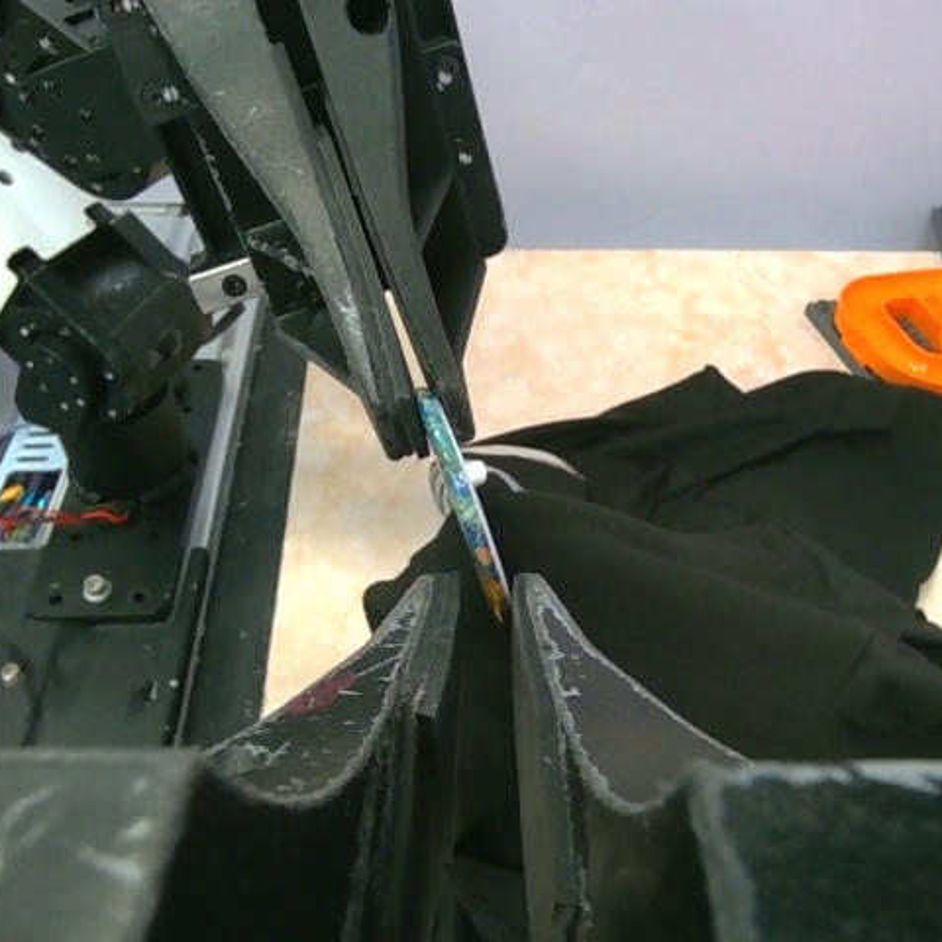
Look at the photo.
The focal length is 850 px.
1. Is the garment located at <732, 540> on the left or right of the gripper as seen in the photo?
Pretty sure it's right.
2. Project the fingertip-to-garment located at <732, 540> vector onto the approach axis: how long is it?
It's 0.170 m.
